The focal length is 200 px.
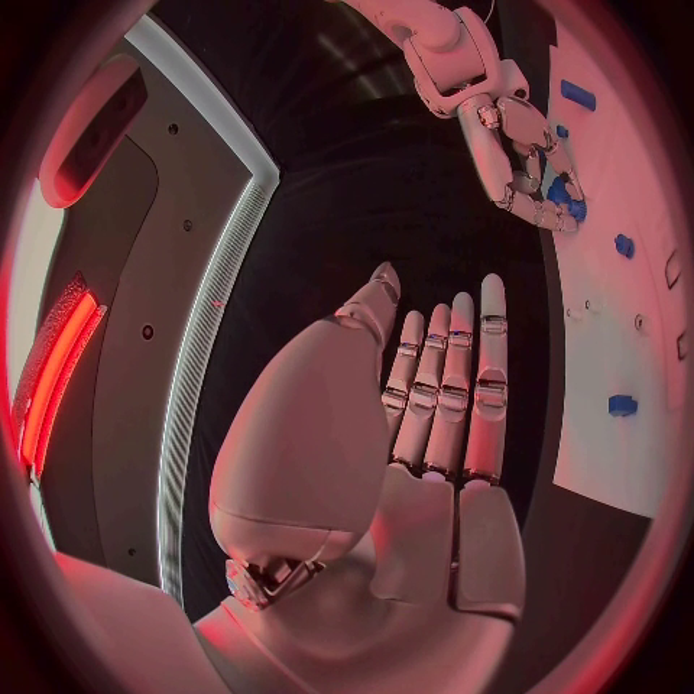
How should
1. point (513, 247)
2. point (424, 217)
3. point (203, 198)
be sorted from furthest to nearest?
1. point (203, 198)
2. point (424, 217)
3. point (513, 247)

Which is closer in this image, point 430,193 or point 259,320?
point 430,193

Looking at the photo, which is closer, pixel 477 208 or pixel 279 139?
pixel 477 208

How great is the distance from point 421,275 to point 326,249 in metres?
0.519

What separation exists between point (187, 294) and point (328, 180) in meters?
1.166

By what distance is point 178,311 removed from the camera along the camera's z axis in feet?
3.298

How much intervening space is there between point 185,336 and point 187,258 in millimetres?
427

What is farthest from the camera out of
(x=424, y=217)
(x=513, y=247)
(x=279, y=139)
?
(x=279, y=139)

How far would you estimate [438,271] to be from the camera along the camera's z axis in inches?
26.29

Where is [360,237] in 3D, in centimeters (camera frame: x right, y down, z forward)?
(5.3, -42.0, 89.0)

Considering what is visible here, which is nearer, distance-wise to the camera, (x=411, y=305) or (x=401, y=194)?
(x=411, y=305)

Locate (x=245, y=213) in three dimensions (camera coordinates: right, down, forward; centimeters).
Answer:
(-85.7, -87.9, 134.0)

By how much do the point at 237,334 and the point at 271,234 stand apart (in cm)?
64.1

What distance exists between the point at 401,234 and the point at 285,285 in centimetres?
64.3

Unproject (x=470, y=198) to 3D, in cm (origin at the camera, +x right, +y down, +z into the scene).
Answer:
(53.1, -52.3, 67.7)

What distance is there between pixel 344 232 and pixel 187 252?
108.0 cm

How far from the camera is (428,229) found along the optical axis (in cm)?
73.6

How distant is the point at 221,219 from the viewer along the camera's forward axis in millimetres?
1191

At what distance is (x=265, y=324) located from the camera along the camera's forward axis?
1.028 metres

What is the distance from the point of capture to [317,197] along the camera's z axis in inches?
46.55

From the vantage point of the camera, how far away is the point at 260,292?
3.737 feet

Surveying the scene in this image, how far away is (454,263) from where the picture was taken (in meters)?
0.646

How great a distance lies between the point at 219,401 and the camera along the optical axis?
1.054 metres
